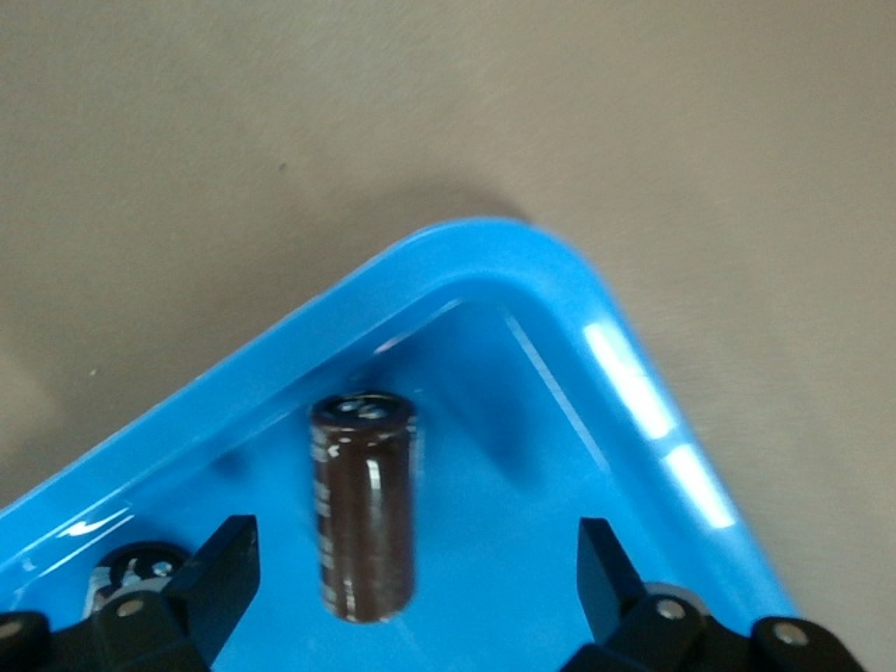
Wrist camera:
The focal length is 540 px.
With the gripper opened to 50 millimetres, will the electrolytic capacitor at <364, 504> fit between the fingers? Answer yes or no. yes
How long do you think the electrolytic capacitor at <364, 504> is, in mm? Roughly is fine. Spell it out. sixty-four millimetres
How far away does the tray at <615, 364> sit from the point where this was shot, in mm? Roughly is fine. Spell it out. one hundred thirty-one millimetres
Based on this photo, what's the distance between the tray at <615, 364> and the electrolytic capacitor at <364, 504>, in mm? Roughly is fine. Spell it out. seventy-four millimetres
